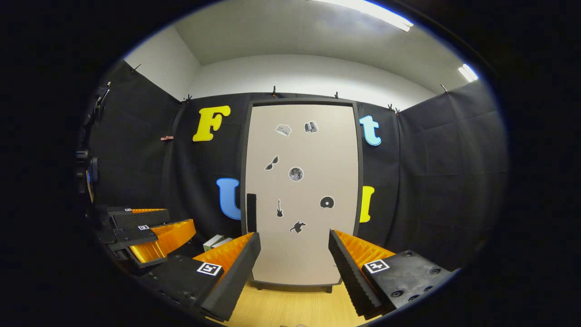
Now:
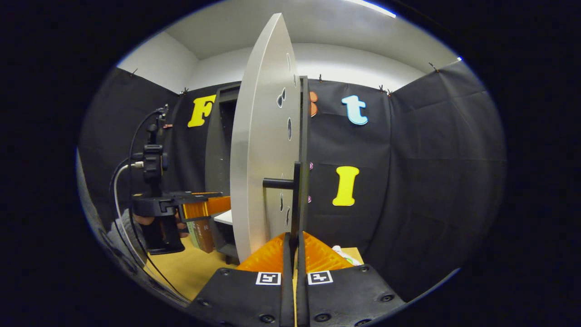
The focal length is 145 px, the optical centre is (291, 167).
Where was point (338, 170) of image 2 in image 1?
hidden
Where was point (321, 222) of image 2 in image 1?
hidden
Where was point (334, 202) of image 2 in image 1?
hidden
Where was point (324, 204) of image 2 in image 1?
hidden
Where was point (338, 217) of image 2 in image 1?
hidden
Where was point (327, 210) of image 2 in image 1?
hidden
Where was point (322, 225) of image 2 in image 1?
hidden
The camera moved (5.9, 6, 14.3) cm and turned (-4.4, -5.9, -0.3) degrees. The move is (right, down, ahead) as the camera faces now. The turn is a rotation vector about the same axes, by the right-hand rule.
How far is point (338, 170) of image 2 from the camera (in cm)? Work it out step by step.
Same point in image 1: hidden, so can't triangulate
Depth by eye ≈ 71.8 cm
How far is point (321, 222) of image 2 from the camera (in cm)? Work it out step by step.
Same point in image 1: hidden, so can't triangulate
Depth by eye ≈ 72.9 cm
